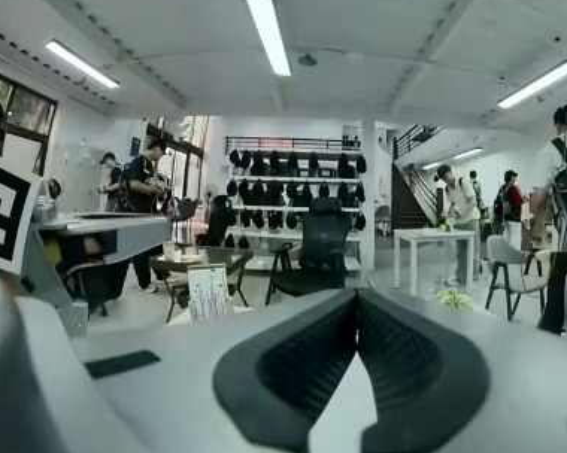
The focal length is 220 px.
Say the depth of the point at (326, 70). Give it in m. 2.54
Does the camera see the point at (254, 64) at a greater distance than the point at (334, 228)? Yes
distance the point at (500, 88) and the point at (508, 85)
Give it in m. 0.13
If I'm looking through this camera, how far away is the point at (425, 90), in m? 2.49
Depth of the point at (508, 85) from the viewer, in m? 1.72
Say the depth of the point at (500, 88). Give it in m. 1.85
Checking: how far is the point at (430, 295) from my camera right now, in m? 2.32
